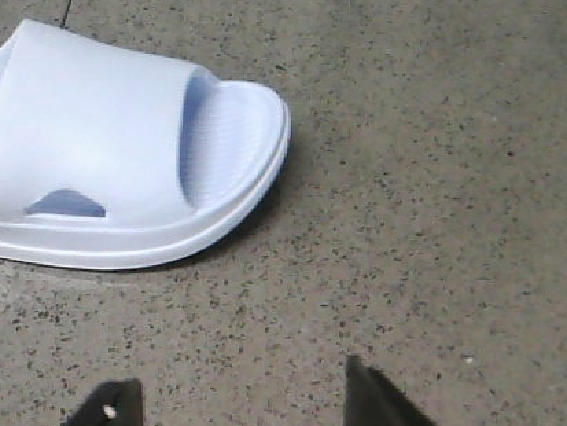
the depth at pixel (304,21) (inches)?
Pixel (304,21) sits about 15.7 inches away.
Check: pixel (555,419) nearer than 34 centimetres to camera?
yes
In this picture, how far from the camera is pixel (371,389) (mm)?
104 millimetres or so.
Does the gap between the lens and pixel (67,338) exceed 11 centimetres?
yes
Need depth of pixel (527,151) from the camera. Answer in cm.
It's 34.5 centimetres away.
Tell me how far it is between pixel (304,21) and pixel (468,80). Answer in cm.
My estimate is 9.8 centimetres.
